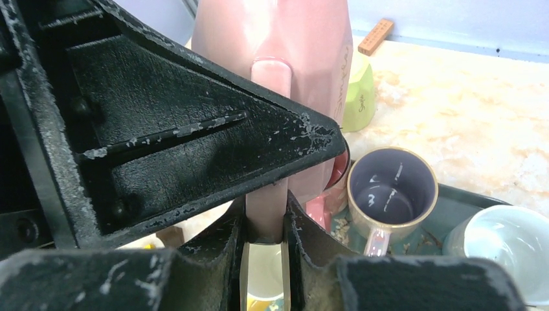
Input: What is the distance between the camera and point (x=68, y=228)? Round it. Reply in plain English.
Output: From the look of it, point (x=68, y=228) is 6 centimeters from the camera.
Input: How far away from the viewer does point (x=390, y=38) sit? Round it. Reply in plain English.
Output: The z-distance from the camera to point (x=390, y=38) is 52 centimeters.
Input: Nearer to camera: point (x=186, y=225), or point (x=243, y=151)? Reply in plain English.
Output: Between point (x=186, y=225) and point (x=243, y=151), the lens is nearest to point (x=243, y=151).
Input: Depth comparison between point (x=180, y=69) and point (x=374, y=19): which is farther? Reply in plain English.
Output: Of point (x=180, y=69) and point (x=374, y=19), the camera is farther from point (x=374, y=19).
